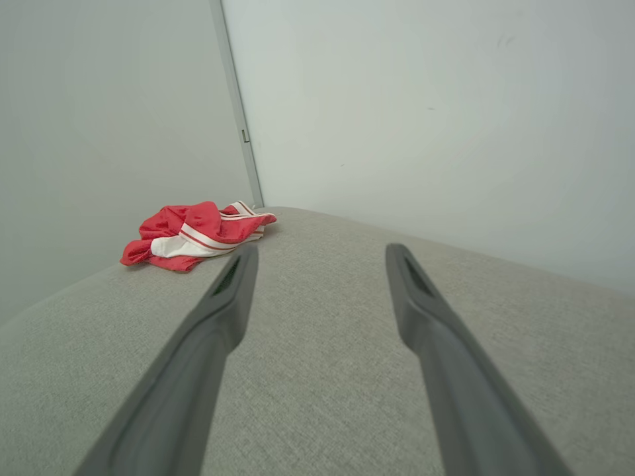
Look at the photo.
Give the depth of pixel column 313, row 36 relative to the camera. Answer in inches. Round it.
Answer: 25 in
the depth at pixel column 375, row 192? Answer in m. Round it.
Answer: 0.69 m
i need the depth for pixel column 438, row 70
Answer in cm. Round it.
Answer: 51 cm
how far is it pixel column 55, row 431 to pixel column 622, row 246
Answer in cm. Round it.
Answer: 66 cm
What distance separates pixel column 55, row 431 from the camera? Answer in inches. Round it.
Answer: 10 in
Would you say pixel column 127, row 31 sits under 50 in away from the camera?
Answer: Yes
